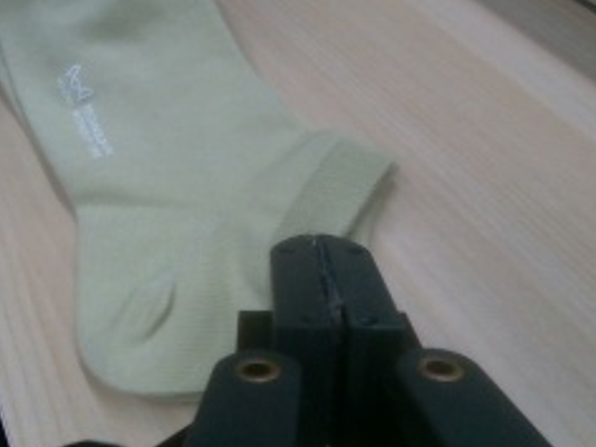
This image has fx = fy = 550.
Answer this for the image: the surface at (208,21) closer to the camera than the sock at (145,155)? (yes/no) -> No
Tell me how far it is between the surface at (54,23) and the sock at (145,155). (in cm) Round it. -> The distance is about 9 centimetres.
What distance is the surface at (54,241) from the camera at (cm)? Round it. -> Approximately 16 centimetres.
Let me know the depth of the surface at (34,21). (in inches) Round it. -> 9 inches, roughly.
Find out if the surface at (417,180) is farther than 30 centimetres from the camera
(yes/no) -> No
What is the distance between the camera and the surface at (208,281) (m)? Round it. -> About 0.15 metres from the camera.
